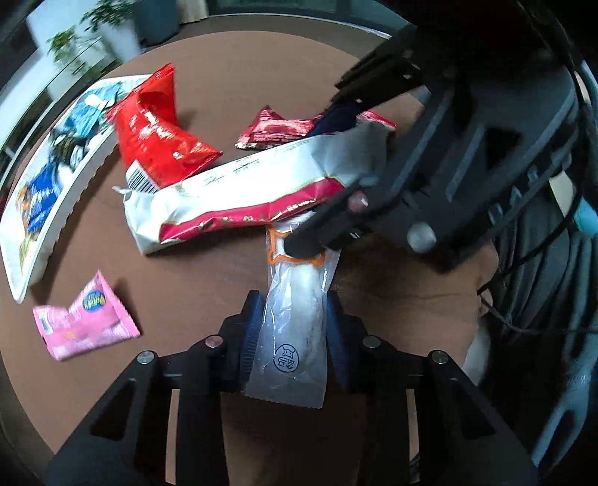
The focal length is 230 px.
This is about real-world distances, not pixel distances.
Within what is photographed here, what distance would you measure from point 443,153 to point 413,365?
0.260ft

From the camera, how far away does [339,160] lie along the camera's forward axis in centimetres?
14.1

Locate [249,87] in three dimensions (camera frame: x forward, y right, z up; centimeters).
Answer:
(20.4, -4.4, 16.0)

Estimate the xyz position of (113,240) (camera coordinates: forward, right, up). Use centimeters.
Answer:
(14.5, -14.2, 0.0)

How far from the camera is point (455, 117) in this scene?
6.4cm

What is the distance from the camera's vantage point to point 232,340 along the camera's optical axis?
0.079m

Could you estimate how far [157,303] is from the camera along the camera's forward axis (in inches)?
5.13

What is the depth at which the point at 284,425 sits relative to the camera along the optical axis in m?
0.106

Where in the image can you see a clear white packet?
[295,318]

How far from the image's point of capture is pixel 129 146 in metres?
0.131

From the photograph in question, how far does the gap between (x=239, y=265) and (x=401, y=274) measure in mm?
104

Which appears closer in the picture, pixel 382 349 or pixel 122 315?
pixel 382 349

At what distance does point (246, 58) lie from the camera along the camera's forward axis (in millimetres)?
230

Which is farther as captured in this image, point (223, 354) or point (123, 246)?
point (123, 246)

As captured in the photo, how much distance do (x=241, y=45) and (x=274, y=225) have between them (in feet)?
0.994

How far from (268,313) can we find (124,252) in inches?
4.81

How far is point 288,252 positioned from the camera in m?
0.120

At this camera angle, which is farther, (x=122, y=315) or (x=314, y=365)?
(x=122, y=315)
